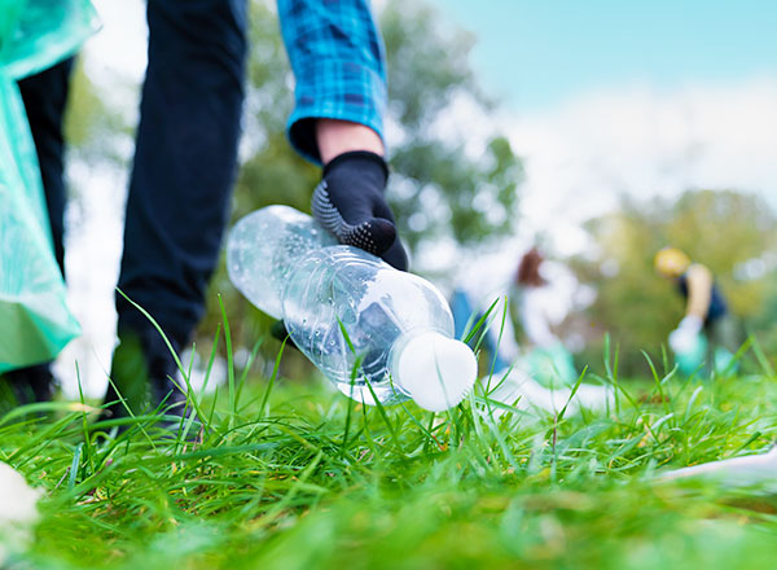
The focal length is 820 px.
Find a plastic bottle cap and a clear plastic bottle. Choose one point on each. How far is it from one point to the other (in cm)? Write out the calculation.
Plastic bottle cap: at (435, 371), depth: about 37.7 cm
Clear plastic bottle: at (351, 312), depth: about 47.0 cm
Offset across the image: about 4.9 cm
Depth offset = 47.0 - 37.7 = 9.3 cm
Distance = sqrt(offset across the image^2 + depth offset^2) = sqrt(4.9^2 + 9.3^2) = 10.5 cm
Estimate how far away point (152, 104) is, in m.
0.583
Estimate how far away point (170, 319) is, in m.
0.551
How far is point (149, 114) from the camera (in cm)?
58.5
